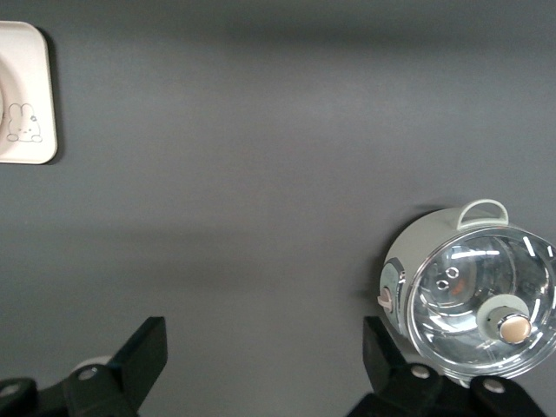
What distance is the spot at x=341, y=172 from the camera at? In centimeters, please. 57.8 cm
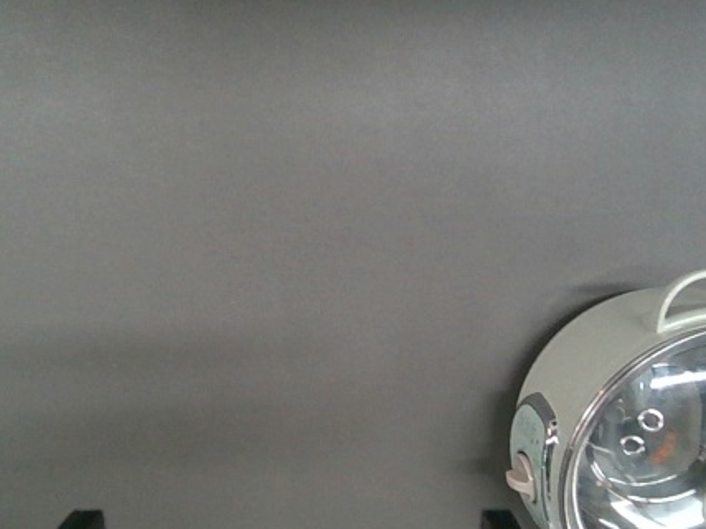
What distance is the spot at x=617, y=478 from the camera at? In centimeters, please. 52.7 cm
